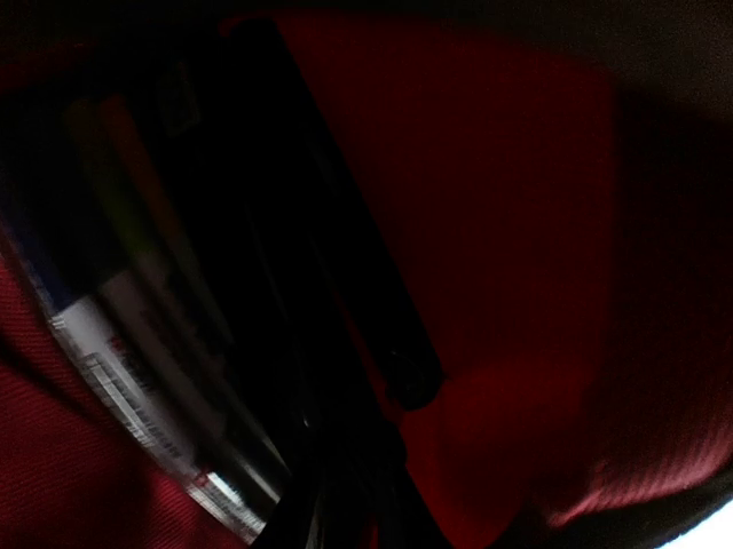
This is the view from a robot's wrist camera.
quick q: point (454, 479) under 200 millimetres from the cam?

Yes.

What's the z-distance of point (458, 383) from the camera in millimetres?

103

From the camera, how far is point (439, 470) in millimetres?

105

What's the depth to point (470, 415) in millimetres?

101

